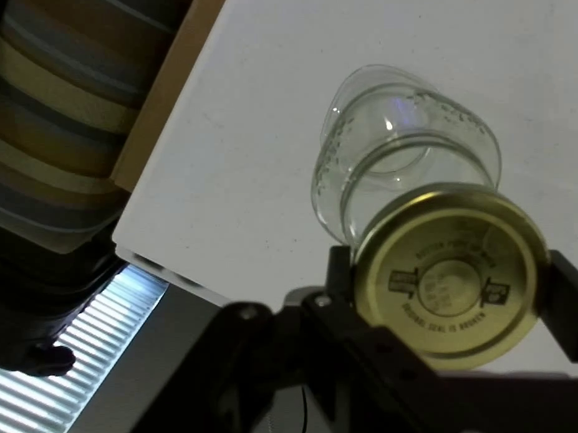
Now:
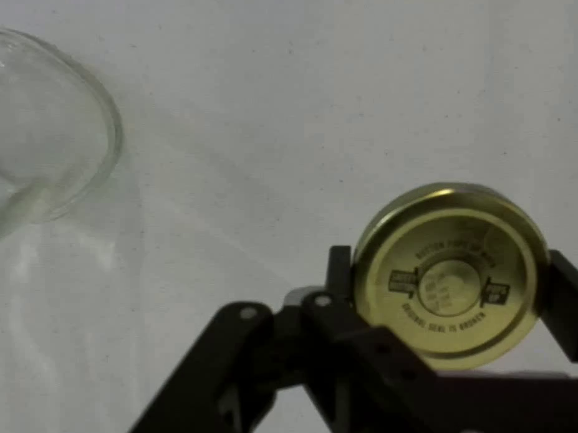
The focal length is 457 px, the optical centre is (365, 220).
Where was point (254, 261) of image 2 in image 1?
[542, 184]
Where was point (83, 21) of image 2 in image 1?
[400, 44]
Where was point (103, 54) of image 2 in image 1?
[416, 63]
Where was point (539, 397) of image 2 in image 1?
on the gripper
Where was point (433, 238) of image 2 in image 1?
moved
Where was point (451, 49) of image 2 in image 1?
out of view
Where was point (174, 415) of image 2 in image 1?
on the gripper
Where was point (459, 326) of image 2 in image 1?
moved
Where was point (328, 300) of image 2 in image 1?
on the gripper
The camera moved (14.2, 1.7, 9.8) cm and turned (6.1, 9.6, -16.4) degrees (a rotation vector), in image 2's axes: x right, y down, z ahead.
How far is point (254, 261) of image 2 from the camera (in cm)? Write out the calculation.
Same point in image 1: (542, 184)
Lens distortion: small
Corrected for the turn = (542, 184) rotated by (-6.1, -9.6, 16.4) degrees = (456, 271)
Parallax in x = 456 - 254 = 202 px
Pixels from centre = 456 - 365 = 91 px
Depth = (focal length × move right - pixels from centre × move ahead) / parallax = (457 × 14.2 - 91 × 9.8) / 202 = (6489.4 - 891.8) / 202 = 5597.6 / 202 = 27.7 cm
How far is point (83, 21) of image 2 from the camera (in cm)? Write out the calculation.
Same point in image 1: (400, 44)
Lens distortion: small
Corrected for the turn = (400, 44) rotated by (-6.1, -9.6, 16.4) degrees = (364, 104)
Parallax in x = 364 - 83 = 281 px
Pixels from centre = 364 - 365 = -1 px
Depth = (focal length × move right - pixels from centre × move ahead) / parallax = (457 × 14.2 - (-1) × 9.8) / 281 = (6489.4 - (-9.8)) / 281 = 6499.2 / 281 = 23.1 cm
